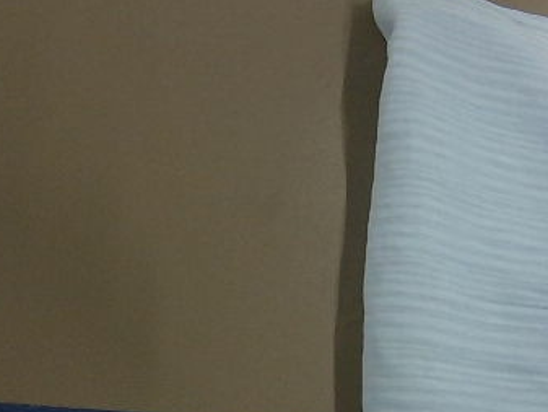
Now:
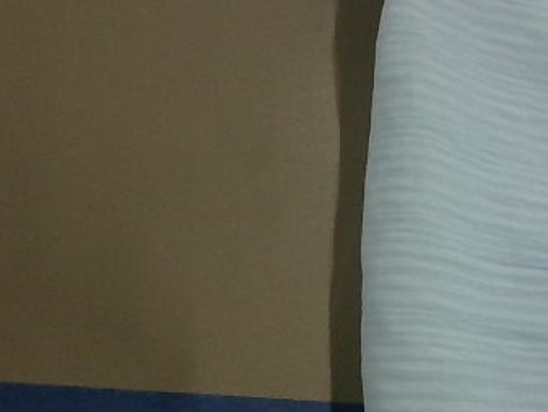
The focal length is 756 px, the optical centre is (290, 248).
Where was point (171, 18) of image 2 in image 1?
[195, 80]
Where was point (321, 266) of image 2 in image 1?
[326, 303]
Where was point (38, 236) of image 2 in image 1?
[75, 277]
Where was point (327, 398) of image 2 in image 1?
out of view
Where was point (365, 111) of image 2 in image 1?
[369, 162]
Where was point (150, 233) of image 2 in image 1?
[174, 274]
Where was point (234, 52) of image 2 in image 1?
[251, 110]
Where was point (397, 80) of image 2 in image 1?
[398, 135]
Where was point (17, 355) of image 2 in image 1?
[56, 382]
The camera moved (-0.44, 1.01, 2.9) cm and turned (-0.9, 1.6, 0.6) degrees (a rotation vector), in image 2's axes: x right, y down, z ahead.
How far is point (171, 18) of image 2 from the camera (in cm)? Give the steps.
Match in image 1: (195, 80)
Lens distortion: small
Corrected for the turn = (195, 80) rotated by (0.9, -1.6, -0.6) degrees = (171, 68)
Shift in y = 68 - 18 = 50 px
Pixels from centre = 68 - 248 = -180 px
Depth = (focal length * move down - pixels from centre * move ahead) / shift = (756 * 1.01 - (-180) * 2.9) / 50 = (763.56 - (-522)) / 50 = 1285.56 / 50 = 25.7 cm
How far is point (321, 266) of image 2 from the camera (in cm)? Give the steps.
Match in image 1: (326, 303)
Lens distortion: small
Corrected for the turn = (326, 303) rotated by (0.9, -1.6, -0.6) degrees = (305, 291)
Shift in y = 291 - 266 = 25 px
Pixels from centre = 291 - 248 = 43 px
Depth = (focal length * move down - pixels from centre * move ahead) / shift = (756 * 1.01 - 43 * 2.9) / 25 = (763.56 - 124.7) / 25 = 638.86 / 25 = 25.6 cm
